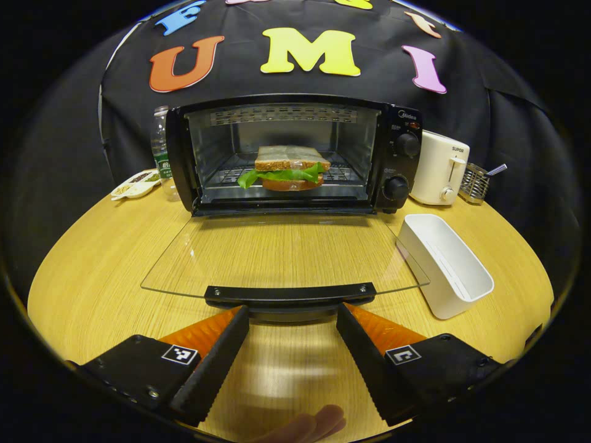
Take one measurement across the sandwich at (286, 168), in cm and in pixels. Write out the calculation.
Actual span ≈ 9.4 cm
Edge pixels: (254, 168), (329, 168)
Span in pixels = 329 − 254 = 75 px
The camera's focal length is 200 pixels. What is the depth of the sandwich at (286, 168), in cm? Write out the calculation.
Distance from the camera = focal length × actual span ÷ span in pixels = 200 × 9.4 ÷ 75 = 25.1 cm
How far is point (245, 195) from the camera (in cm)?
26.0
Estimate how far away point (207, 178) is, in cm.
27.1
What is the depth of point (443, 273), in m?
0.137
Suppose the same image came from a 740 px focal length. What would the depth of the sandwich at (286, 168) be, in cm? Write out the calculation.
Distance from the camera = focal length × actual span ÷ span in pixels = 740 × 9.4 ÷ 75 = 92.7 cm
